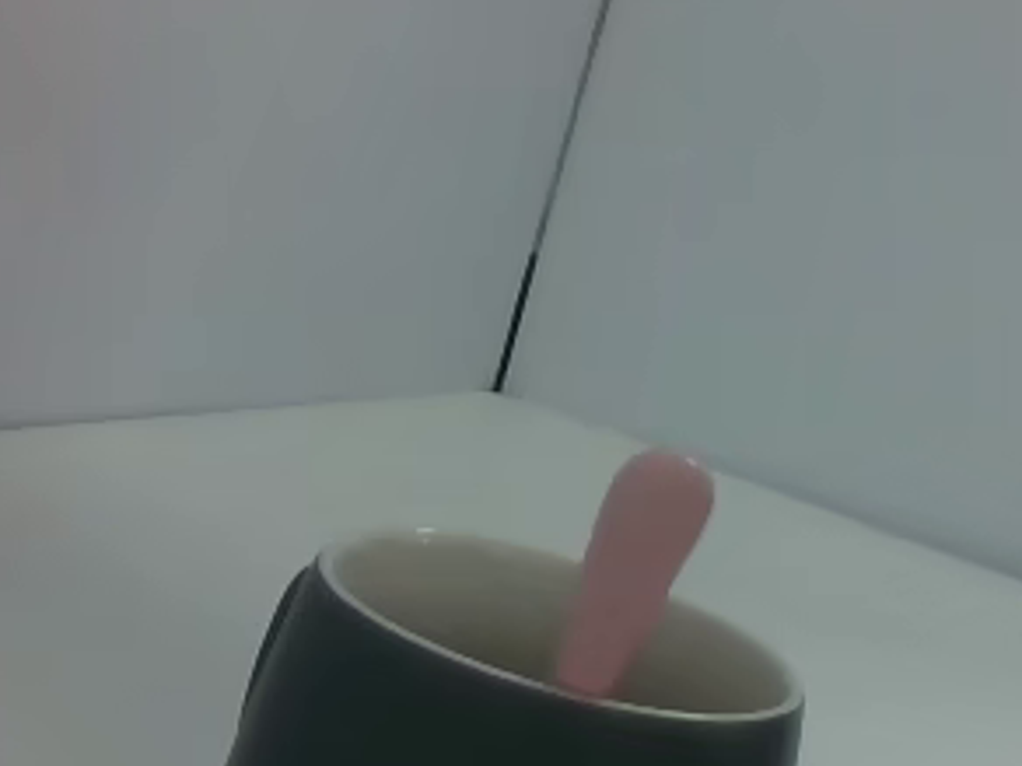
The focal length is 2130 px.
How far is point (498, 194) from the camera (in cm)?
91.2
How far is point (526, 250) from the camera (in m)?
0.951
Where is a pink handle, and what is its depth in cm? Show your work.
Pixel: (659, 505)
Endpoints: (586, 553), (665, 591)
Size in the image = √((665 - 586)² + (591 - 553)²) = 88 px
Physical size ≈ 1.5 cm
Depth = focal length × physical size / size in the image = 2130 × 1.5 / 88 = 36.3 cm
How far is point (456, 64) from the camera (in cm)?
84.1
